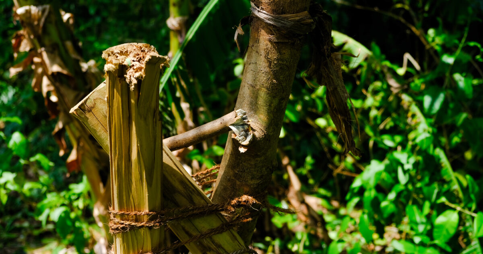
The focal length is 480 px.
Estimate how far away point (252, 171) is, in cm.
77.0
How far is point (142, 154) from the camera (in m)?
0.670
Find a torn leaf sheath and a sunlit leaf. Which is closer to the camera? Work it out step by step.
Torn leaf sheath: at (331, 77), depth ≈ 78.9 cm
Sunlit leaf: at (446, 225), depth ≈ 118.0 cm
Comparison: 78.9 < 118.0
Closer: torn leaf sheath
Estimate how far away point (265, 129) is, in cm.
74.3
